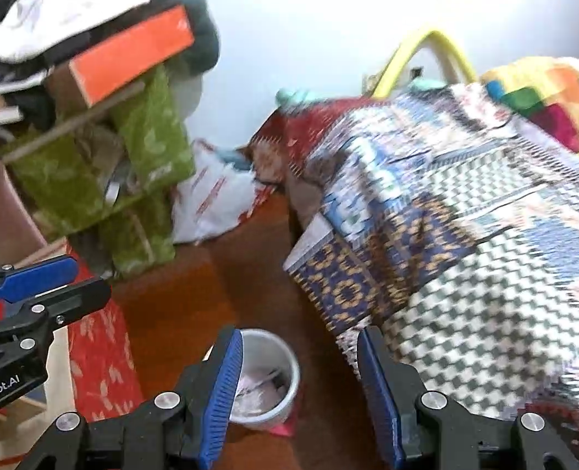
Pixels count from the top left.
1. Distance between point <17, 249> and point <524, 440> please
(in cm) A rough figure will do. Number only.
94
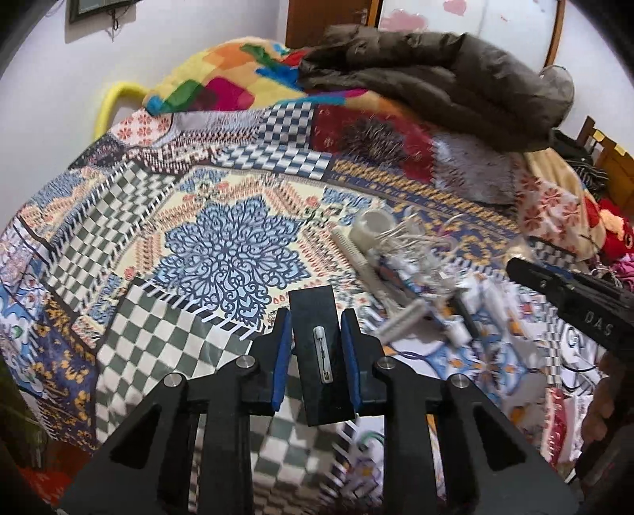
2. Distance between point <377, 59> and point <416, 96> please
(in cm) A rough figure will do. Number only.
12
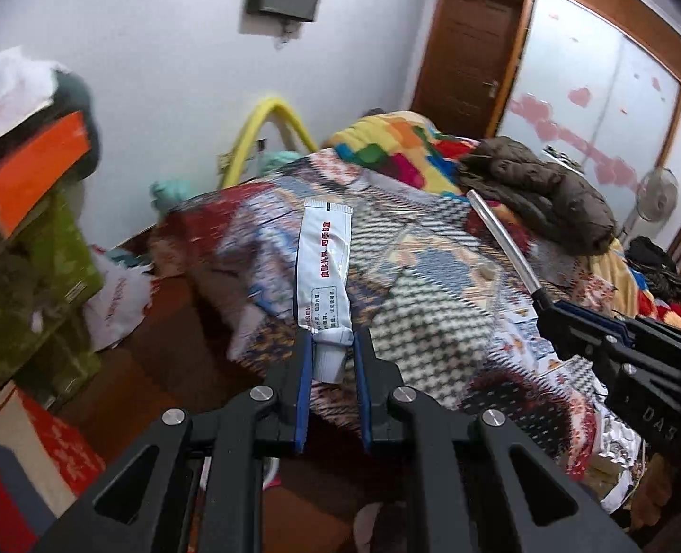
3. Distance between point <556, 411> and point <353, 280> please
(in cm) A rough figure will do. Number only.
44
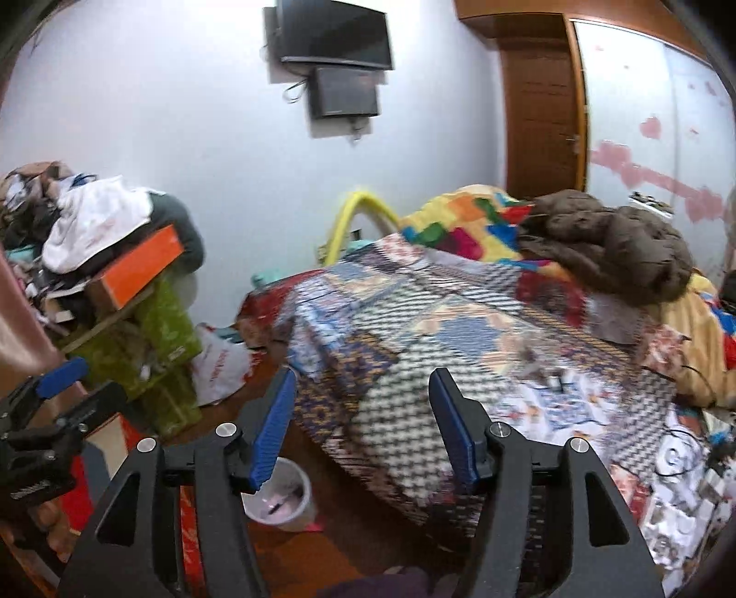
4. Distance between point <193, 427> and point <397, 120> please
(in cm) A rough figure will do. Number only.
198
